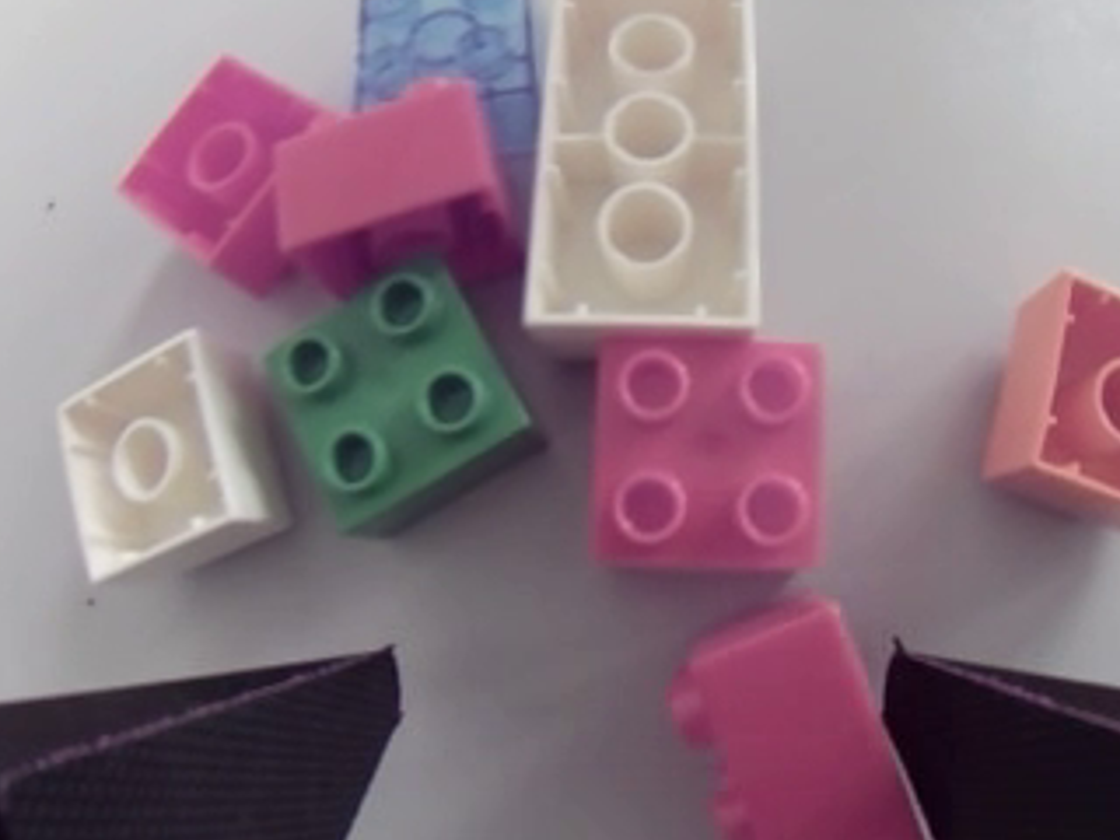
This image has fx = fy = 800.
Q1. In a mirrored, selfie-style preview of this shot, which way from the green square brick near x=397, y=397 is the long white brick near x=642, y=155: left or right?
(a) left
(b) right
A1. (a) left

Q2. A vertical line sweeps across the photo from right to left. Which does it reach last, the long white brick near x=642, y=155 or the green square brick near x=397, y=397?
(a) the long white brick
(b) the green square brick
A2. (b) the green square brick

